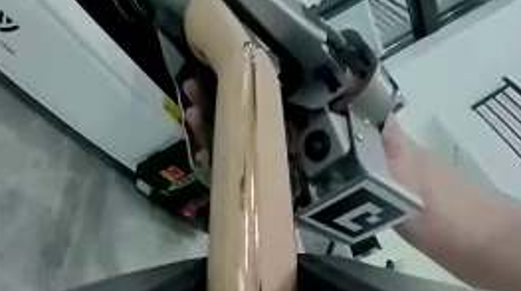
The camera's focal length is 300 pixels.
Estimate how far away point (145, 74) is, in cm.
18.5
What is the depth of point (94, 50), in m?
0.15
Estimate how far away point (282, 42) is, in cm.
14.5
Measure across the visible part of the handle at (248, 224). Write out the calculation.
Real size ≈ 2.6 cm
Opposite edges: (210, 227), (291, 222)
Size in pixels = √((291 - 210)² + (227 - 222)²) = 81 px
